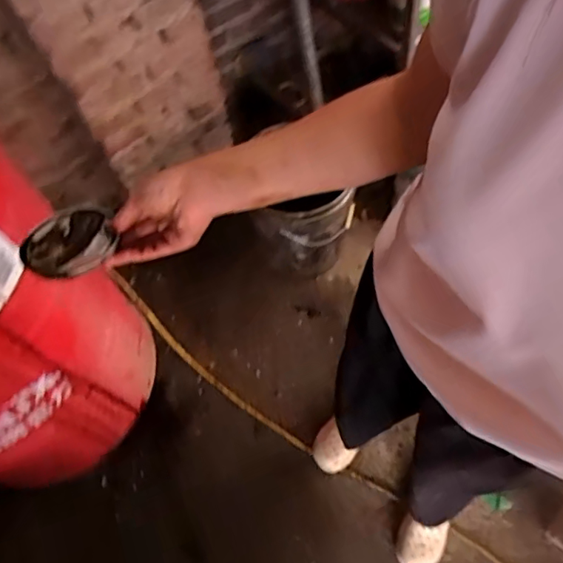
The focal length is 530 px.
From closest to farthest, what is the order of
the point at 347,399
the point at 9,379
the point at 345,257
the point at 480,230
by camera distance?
the point at 480,230 → the point at 347,399 → the point at 9,379 → the point at 345,257

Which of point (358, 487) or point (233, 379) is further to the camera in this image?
point (233, 379)

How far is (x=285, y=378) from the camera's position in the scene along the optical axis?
1.46m

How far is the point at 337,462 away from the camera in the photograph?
1297 mm

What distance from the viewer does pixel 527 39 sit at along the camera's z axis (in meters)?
0.20

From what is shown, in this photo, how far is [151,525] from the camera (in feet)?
4.39

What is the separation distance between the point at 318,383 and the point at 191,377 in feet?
1.13

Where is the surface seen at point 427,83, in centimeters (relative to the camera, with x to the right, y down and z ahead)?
(12.1, -16.4, 42.2)

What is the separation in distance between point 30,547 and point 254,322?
73.7cm

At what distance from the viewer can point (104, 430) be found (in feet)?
4.18

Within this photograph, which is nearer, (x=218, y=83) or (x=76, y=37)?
(x=76, y=37)

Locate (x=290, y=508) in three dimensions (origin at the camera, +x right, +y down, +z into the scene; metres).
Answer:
(0.025, 0.552, 1.310)

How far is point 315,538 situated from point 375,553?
0.468 feet

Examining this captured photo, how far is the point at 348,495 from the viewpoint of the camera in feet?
4.29

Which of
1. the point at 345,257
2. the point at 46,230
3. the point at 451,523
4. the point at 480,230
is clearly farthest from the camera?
the point at 345,257

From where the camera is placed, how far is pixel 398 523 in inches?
49.36

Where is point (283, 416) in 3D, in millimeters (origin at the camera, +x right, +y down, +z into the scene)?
(9, 354, 1412)

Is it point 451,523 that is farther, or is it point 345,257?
point 345,257

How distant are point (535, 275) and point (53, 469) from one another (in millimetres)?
1292

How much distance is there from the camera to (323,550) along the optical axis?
49.23 inches

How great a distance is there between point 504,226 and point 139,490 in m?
1.34

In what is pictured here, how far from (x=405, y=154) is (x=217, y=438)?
3.640 ft

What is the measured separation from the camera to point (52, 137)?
4.259 ft
